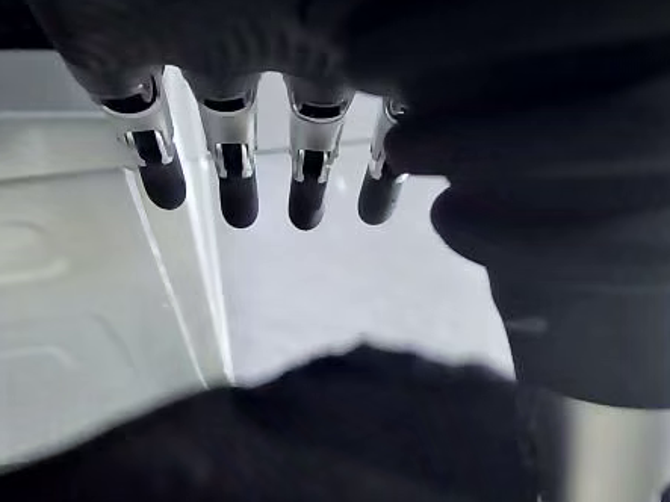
Comparing how far point (171, 151) and point (584, 454) are from the camera, the nearer is point (584, 454).
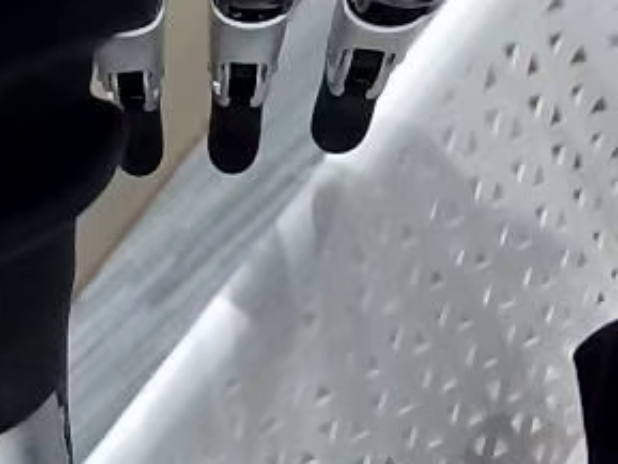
Comparing how far point (84, 63) and point (313, 193) are from the camera, the nearer is point (84, 63).
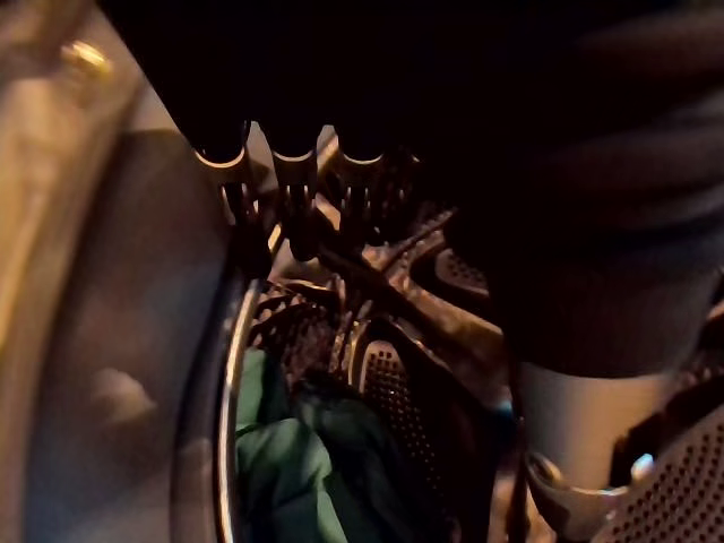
Comparing how far point (662, 410) and point (165, 139) are from the camera, the nearer is point (662, 410).
